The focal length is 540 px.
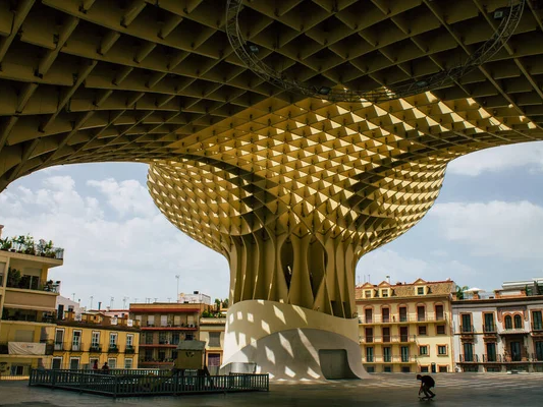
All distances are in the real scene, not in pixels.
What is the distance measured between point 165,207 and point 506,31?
121 feet

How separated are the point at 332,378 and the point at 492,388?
1271 cm

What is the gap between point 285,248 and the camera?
44939mm

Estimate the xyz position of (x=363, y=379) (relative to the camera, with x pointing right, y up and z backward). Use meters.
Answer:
(7.42, -14.23, -43.76)

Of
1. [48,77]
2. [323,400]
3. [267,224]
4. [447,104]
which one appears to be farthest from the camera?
[267,224]

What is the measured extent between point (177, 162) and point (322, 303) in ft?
54.4

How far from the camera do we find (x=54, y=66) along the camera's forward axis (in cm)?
1918

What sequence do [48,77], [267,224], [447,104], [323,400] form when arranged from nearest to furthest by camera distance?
[48,77] < [323,400] < [447,104] < [267,224]

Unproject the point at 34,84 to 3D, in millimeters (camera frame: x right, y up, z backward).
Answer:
(-8153, 4077, -18555)

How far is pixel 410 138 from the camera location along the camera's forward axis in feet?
108

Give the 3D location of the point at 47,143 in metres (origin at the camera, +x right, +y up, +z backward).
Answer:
(-10.17, 2.71, -24.52)

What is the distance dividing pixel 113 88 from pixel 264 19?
662 centimetres

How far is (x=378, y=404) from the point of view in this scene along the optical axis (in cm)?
2089

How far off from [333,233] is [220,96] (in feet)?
72.2

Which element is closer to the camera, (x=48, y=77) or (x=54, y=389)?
(x=48, y=77)

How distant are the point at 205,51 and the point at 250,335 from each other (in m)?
26.5

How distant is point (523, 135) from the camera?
99.1 ft

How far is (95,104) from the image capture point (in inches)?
881

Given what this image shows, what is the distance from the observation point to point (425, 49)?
20568 mm

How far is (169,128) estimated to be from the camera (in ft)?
95.8

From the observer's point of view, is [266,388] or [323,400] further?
[266,388]

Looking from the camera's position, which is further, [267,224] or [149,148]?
[267,224]

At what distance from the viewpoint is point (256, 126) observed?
32.4 metres
